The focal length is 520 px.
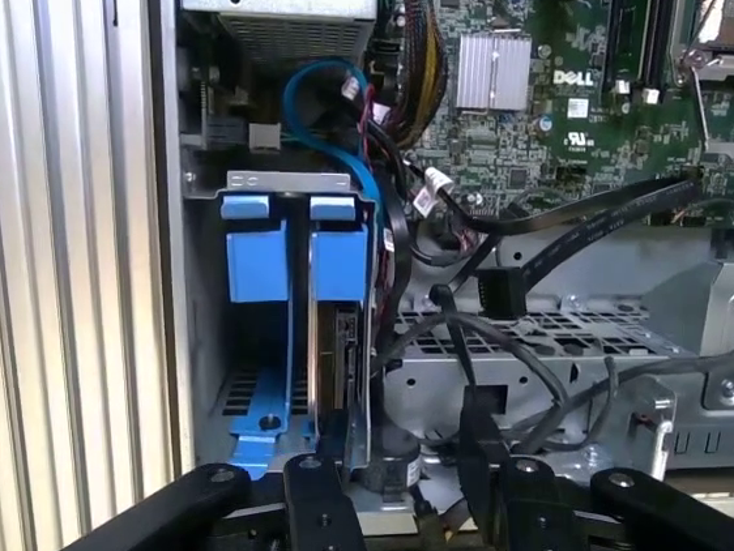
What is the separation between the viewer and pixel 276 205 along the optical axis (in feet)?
0.64

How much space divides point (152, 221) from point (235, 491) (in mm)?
268

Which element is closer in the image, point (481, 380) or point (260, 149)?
point (260, 149)

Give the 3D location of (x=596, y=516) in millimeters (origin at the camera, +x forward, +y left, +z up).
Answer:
(106, -47, -49)

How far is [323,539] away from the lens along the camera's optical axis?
8.5 cm

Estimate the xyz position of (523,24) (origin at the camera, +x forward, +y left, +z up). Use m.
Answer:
(0.308, -0.094, 0.152)

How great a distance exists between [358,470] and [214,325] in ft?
0.32

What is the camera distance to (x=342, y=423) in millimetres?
144

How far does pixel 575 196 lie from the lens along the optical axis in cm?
33.9

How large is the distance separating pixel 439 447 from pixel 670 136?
25.3 cm

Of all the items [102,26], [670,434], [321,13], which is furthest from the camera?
[102,26]

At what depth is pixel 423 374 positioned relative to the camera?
0.883 feet

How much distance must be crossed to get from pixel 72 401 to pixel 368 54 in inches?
11.88

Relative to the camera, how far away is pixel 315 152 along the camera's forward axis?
0.24 metres

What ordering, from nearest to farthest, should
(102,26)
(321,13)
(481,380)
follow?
(321,13), (481,380), (102,26)

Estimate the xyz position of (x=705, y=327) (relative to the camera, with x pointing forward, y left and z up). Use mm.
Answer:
(278, -184, -28)

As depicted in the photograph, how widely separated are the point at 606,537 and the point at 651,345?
0.738ft

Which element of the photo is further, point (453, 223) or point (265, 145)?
point (453, 223)

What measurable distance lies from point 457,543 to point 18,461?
1.042 ft

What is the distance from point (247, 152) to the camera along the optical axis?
232 mm

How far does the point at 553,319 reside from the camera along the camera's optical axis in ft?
1.13

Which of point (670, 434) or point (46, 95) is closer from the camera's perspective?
point (670, 434)

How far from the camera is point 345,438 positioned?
13.7cm
